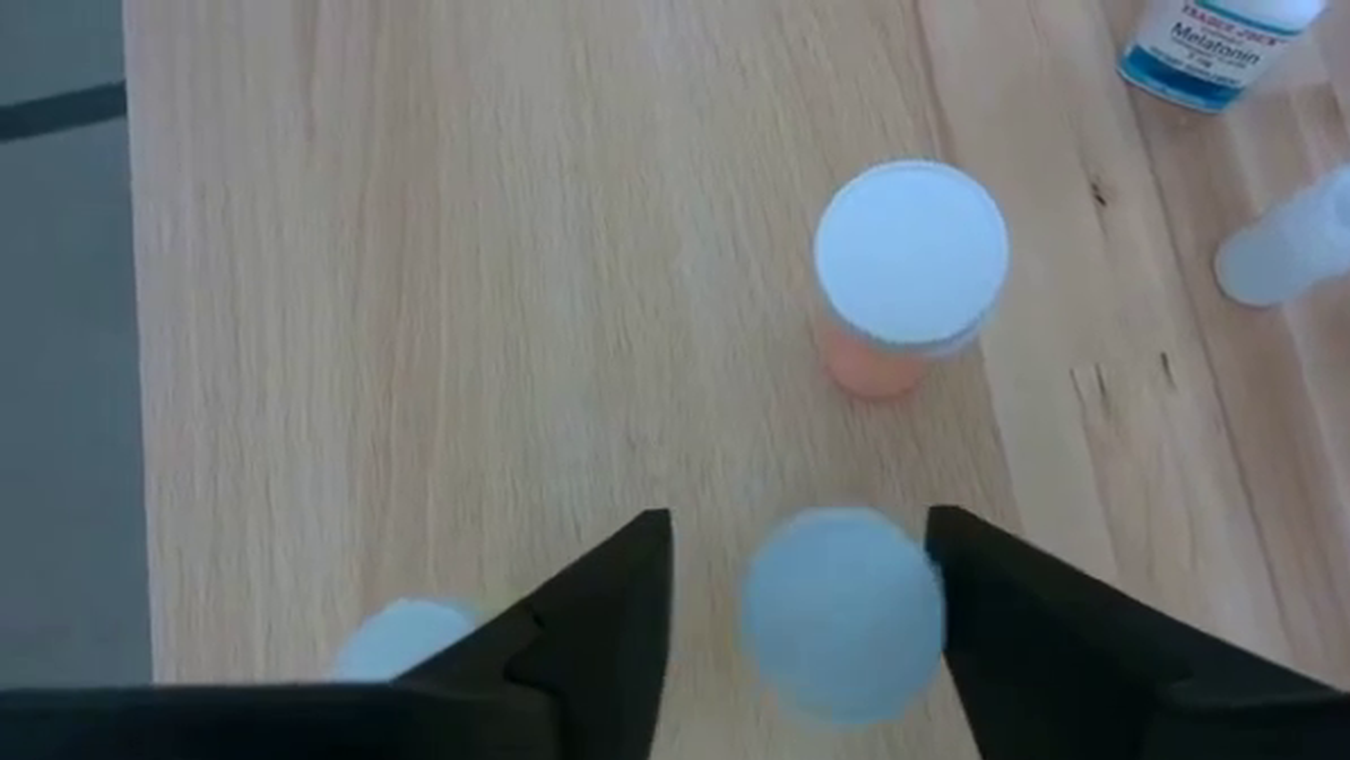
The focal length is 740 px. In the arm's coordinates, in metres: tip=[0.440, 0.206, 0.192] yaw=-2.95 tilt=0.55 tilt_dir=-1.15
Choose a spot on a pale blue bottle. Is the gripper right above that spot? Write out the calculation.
Pale blue bottle: pixel (842, 611)
Spot straight below the gripper: (798, 542)
Offset right in the image ≈ 0.007 m
Offset up in the image ≈ -0.008 m
Image right, in the arm's axes = (cos(yaw), sin(yaw)) = (cos(-2.95), sin(-2.95)) = (-0.982, -0.190)
Image up, in the arm's axes = (-sin(yaw), cos(yaw)) = (0.190, -0.982)
Move = offset right × image right + offset up × image up = 0.007 × (-0.982, -0.190) + (-0.008) × (0.190, -0.982) = (-0.008, 0.007) m
New position = tip + move = (0.440, 0.206) + (-0.008, 0.007) = (0.432, 0.213) m
Length of the move = √((-0.008)² + 0.007²) = 0.011 m
Lined up (within 0.02 m)? 0.011 < 0.02, so yes
